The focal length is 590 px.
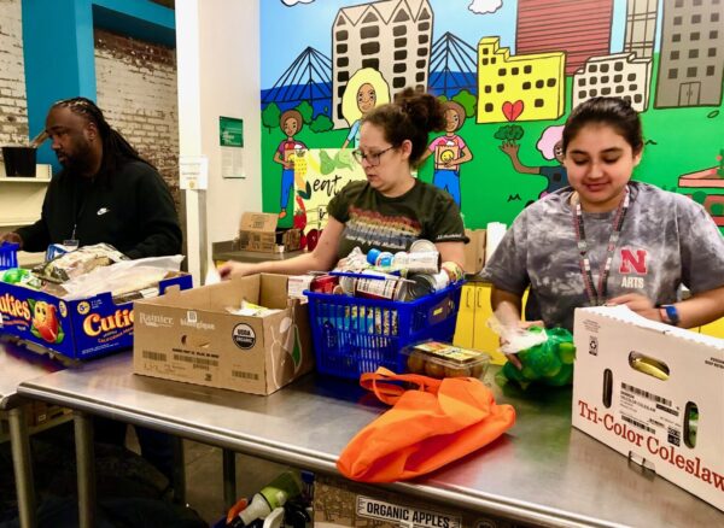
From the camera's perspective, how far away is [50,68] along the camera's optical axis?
4.50m

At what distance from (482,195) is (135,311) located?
266 centimetres

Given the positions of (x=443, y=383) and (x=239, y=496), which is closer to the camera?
(x=443, y=383)

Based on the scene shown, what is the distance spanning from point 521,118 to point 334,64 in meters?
1.38

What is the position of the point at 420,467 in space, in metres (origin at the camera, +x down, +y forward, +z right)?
(0.36, 1.04, 0.10)

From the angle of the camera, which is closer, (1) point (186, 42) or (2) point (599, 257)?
(2) point (599, 257)

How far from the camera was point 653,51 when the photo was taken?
3236 millimetres

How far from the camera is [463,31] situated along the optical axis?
3.69m

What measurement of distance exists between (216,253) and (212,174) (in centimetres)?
55

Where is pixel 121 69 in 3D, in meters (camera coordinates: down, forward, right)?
(-1.75, 5.27, -2.17)

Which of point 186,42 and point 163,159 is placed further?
point 163,159

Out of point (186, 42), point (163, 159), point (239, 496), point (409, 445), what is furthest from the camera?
point (163, 159)

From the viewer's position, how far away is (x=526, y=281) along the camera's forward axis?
1.72 metres

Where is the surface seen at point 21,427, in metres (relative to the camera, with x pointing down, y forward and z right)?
(0.41, 1.47, -0.85)

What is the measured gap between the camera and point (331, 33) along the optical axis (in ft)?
13.4

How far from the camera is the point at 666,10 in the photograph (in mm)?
3158

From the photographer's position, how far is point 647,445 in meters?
1.02

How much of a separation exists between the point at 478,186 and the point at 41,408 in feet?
8.79

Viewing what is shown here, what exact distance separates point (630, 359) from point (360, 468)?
51 cm

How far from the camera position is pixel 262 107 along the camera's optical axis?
14.5 feet

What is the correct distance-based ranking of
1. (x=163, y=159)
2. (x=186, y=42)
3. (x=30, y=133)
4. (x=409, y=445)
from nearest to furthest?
1. (x=409, y=445)
2. (x=186, y=42)
3. (x=30, y=133)
4. (x=163, y=159)

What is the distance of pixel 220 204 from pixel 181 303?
2.65m

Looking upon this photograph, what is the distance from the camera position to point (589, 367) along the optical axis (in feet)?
3.74
